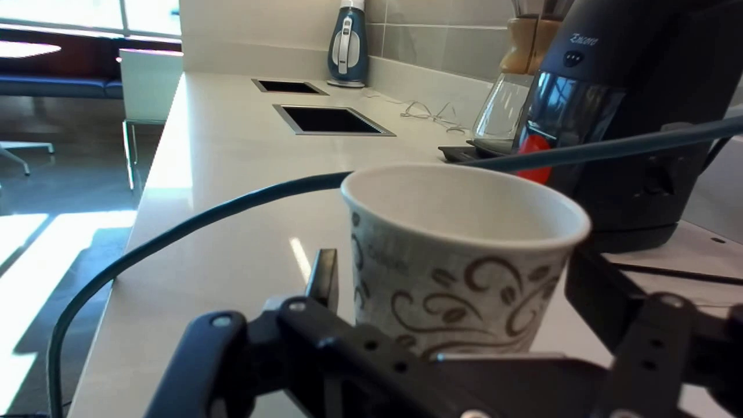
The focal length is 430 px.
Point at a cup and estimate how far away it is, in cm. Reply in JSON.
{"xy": [504, 219], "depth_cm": 17.7}
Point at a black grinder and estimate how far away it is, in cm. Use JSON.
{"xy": [638, 76], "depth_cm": 33.2}
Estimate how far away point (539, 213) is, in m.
0.17
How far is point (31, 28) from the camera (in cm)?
353.0
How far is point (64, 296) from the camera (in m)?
1.68
